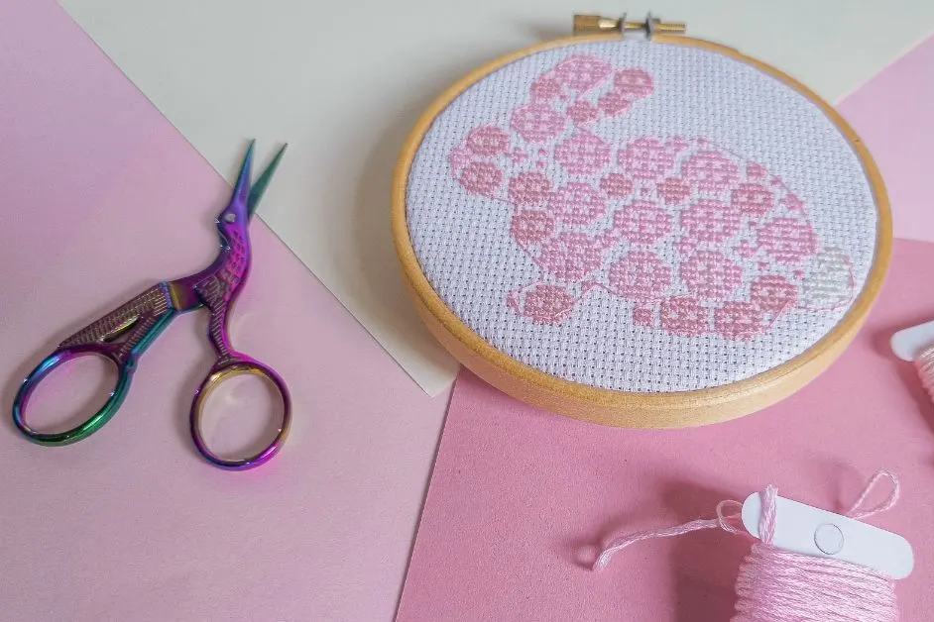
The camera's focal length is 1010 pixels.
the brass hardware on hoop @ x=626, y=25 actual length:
3.1 centimetres.
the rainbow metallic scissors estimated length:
8.7 centimetres.
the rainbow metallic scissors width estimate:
4.8 centimetres.
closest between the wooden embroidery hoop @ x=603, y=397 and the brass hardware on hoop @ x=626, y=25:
The wooden embroidery hoop.
